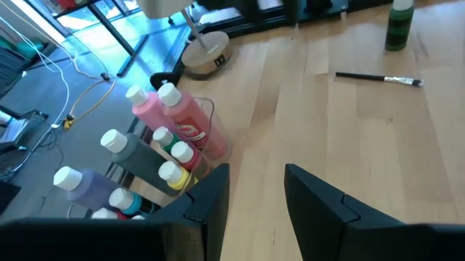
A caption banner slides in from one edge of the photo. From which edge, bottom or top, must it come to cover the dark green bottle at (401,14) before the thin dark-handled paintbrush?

Top.

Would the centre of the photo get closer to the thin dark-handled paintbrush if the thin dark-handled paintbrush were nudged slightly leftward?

Yes.

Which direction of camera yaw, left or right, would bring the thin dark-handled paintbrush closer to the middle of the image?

Right.

